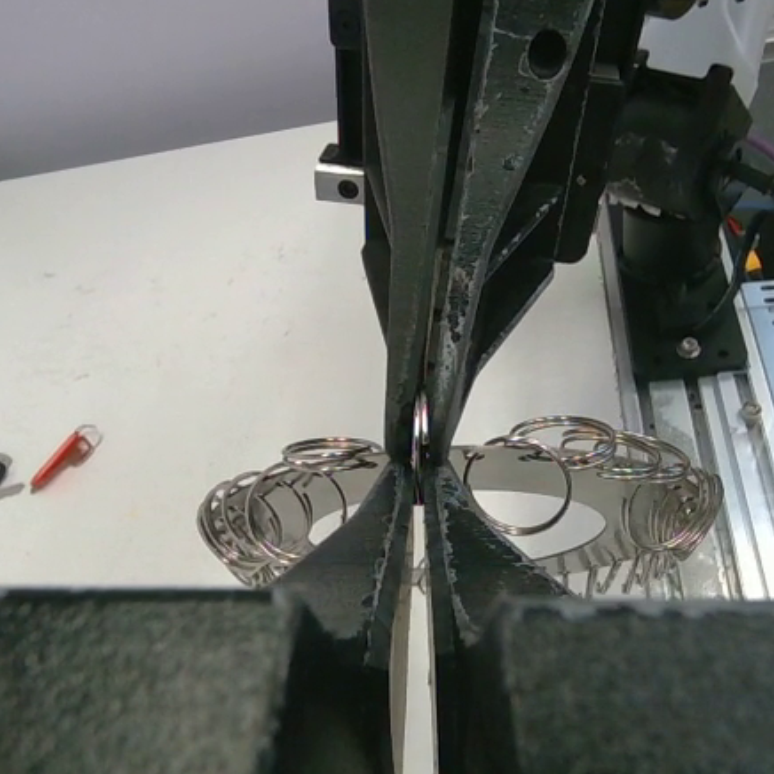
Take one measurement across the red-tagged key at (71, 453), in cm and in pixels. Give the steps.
Physical size ≈ 6.1 cm
Edge pixels: (34, 491), (96, 428)
Apparent size = sqrt((96 - 34)^2 + (491 - 428)^2) = 88 px
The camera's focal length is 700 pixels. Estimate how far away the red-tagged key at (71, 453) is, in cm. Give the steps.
Distance from the camera = focal length * physical size / apparent size = 700 * 6.1 / 88 = 48.5 cm
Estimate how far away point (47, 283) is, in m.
0.64
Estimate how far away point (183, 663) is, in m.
0.03
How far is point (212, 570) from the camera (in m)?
0.43
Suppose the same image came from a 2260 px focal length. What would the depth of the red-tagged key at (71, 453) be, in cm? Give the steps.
Distance from the camera = focal length * physical size / apparent size = 2260 * 6.1 / 88 = 156.7 cm
